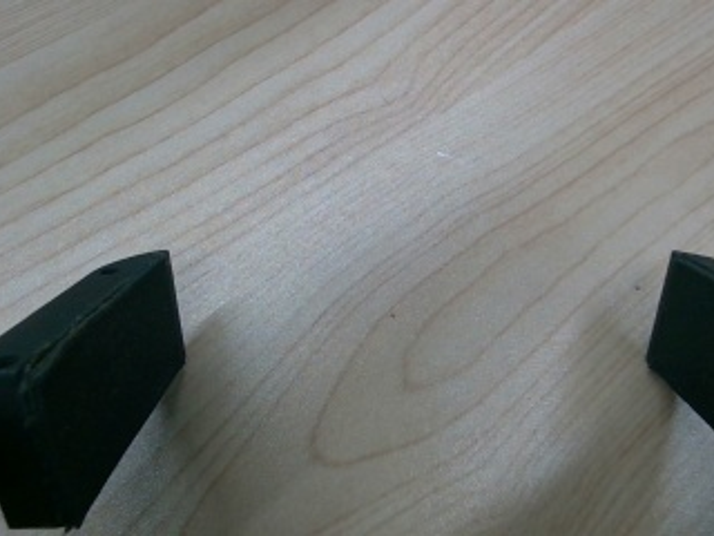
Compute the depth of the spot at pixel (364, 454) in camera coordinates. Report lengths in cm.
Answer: 8.4 cm
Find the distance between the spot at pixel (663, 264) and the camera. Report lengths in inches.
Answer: 3.8 in
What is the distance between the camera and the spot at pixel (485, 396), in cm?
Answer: 8.8 cm
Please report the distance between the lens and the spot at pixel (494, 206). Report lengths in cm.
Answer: 10.4 cm
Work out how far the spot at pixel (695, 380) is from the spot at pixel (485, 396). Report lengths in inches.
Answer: 1.3 in
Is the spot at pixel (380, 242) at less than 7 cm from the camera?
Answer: no
